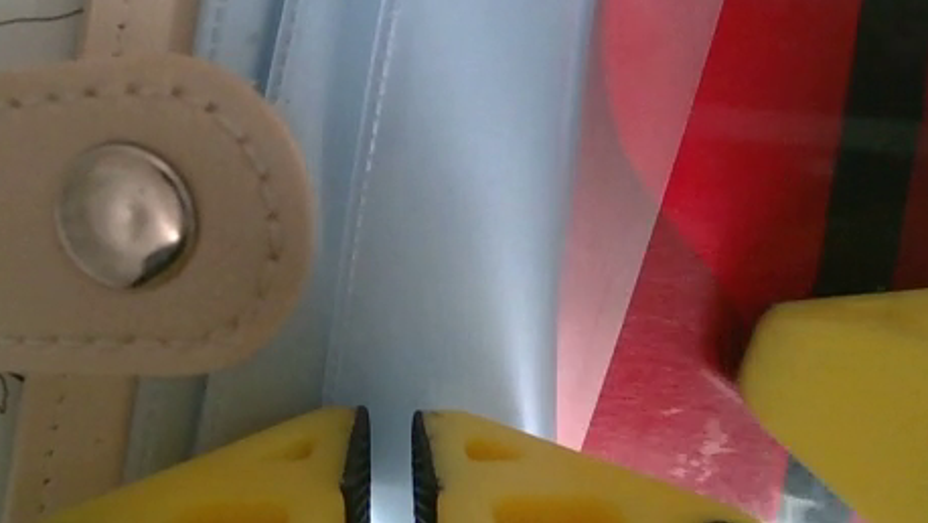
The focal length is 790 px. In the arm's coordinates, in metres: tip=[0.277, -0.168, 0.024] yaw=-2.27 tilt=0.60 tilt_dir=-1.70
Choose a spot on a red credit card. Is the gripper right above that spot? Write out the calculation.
Red credit card: pixel (779, 114)
Going straight down, the gripper lands at: (381, 434)
Offset right in the picture ≈ 0.056 m
Offset up in the picture ≈ 0.036 m
Picture right, in the arm's axes = (cos(yaw), sin(yaw)) = (cos(-2.27), sin(-2.27)) = (-0.644, -0.765)
Picture up, in the arm's axes = (-sin(yaw), cos(yaw)) = (0.765, -0.644)
Move = offset right · picture right + offset up · picture up = 0.056 · (-0.644, -0.765) + 0.036 · (0.765, -0.644) = (-0.009, -0.066) m
Target = tip + move = (0.277, -0.168) + (-0.009, -0.066) = (0.268, -0.234) m
Distance to move = √((-0.009)² + (-0.066)²) = 0.067 m
Lined up (within 0.02 m)? 0.067 ≥ 0.02, so no
